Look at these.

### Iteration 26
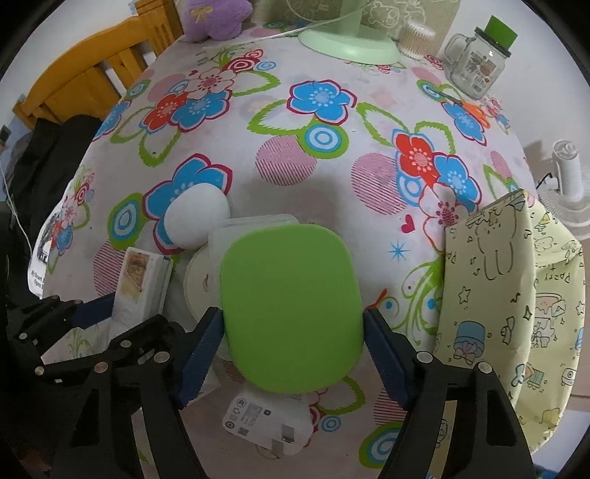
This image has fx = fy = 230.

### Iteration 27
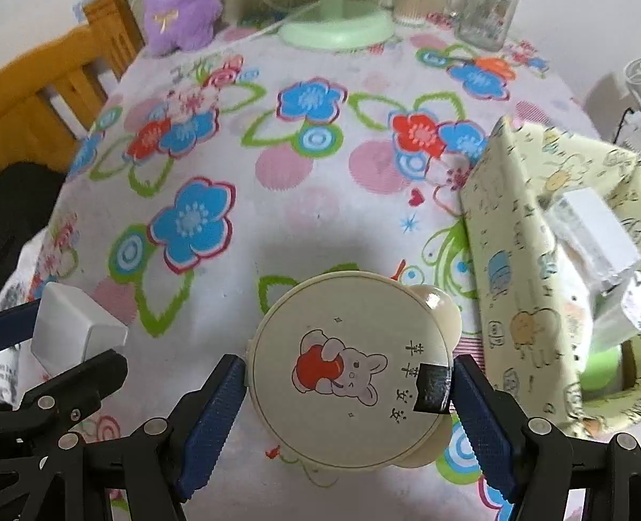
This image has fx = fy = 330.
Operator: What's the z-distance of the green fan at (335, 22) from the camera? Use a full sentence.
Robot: In this image, the depth of the green fan at (335, 22) is roughly 37.7 cm.
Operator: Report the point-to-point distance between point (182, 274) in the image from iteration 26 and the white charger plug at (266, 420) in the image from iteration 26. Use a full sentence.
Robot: Point (182, 274) in the image from iteration 26 and the white charger plug at (266, 420) in the image from iteration 26 sit about 12.3 cm from each other.
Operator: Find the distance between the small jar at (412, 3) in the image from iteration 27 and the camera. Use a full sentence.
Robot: Along the camera's viewing axis, the small jar at (412, 3) in the image from iteration 27 is 37.7 cm out.
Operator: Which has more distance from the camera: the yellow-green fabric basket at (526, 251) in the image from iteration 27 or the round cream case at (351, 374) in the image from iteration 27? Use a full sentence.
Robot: Out of the round cream case at (351, 374) in the image from iteration 27 and the yellow-green fabric basket at (526, 251) in the image from iteration 27, the one further from the camera is the yellow-green fabric basket.
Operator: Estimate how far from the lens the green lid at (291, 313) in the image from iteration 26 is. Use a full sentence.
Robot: The range from the camera to the green lid at (291, 313) in the image from iteration 26 is 11.1 cm.
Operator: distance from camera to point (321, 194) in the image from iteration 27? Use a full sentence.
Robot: The z-distance from the camera to point (321, 194) in the image from iteration 27 is 27.2 cm.
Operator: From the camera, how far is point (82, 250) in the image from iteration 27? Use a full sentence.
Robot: Point (82, 250) in the image from iteration 27 sits 27.0 cm from the camera.
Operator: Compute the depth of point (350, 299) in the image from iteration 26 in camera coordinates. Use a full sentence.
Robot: The camera sees point (350, 299) in the image from iteration 26 at a depth of 11.4 cm.
